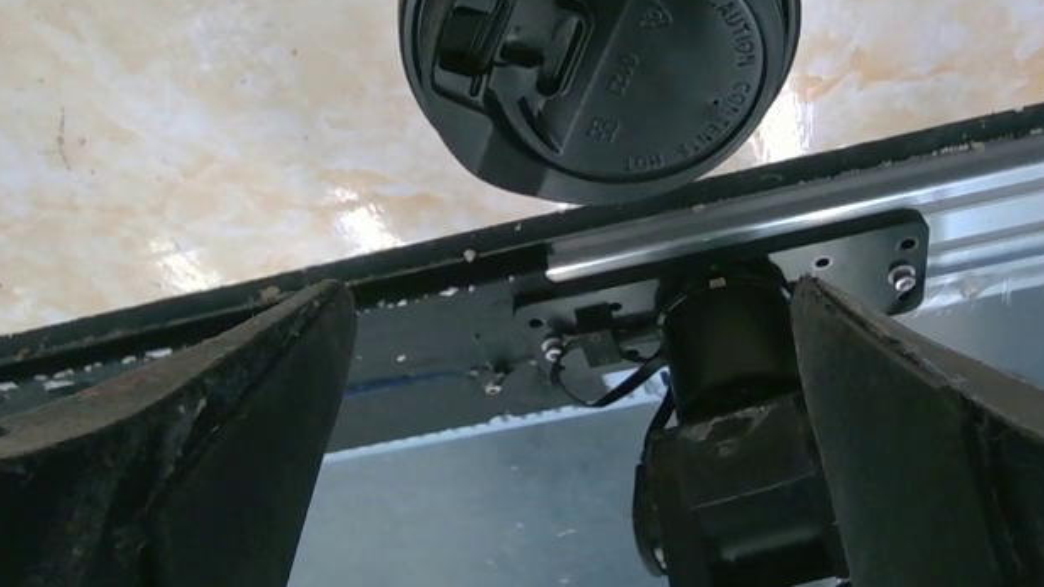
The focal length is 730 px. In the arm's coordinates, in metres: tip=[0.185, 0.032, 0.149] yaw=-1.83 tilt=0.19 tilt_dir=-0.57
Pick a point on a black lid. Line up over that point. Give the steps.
Black lid: pixel (599, 4)
Spot straight below the gripper: (567, 176)
Error right in the image ≈ 0.007 m
Error up in the image ≈ 0.045 m
Image right, in the arm's axes = (cos(yaw), sin(yaw)) = (cos(-1.83), sin(-1.83)) = (-0.256, -0.967)
Image up, in the arm's axes = (-sin(yaw), cos(yaw)) = (0.967, -0.256)
Move = error right × image right + error up × image up = 0.007 × (-0.256, -0.967) + 0.045 × (0.967, -0.256) = (0.042, -0.018) m
Goal = tip + move = (0.185, 0.032) + (0.042, -0.018) = (0.227, 0.014) m
Length of the move = √(0.042² + (-0.018)²) = 0.046 m
Already lined up (within 0.02 m)? 0.046 ≥ 0.02, so no
